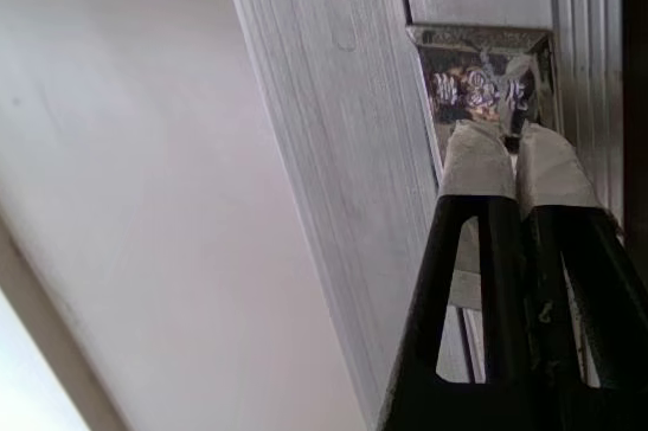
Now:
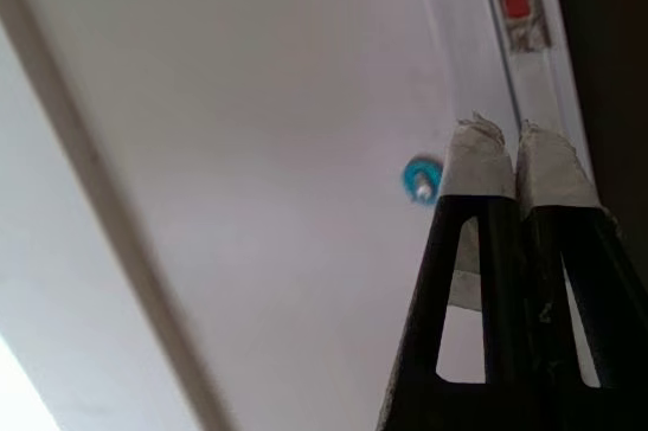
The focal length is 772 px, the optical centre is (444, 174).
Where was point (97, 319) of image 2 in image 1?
out of view
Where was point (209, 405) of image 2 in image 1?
[90, 390]
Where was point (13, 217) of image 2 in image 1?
out of view
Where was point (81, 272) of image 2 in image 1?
out of view
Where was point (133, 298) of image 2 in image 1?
out of view
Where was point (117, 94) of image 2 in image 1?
out of view
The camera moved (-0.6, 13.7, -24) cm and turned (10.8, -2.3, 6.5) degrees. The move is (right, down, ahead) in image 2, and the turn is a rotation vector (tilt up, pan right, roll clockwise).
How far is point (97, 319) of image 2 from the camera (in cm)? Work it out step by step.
Same point in image 1: out of view, so can't triangulate
Estimated depth ≈ 108.3 cm
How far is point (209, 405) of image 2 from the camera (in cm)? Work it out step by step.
Same point in image 1: (90, 390)
Lens distortion: small
Corrected for the turn = (90, 390) rotated by (-10.8, 2.3, -6.5) degrees = (137, 593)
Parallax in y = 593 − 405 = 188 px
Pixels from centre = 593 − 174 = 419 px
Depth = (focal length × move down − pixels from centre × move ahead) / parallax = (772 × 13.7 − 419 × (-24)) / 188 = (10576.4 − (-10056)) / 188 = 20632.4 / 188 = 109.7 cm
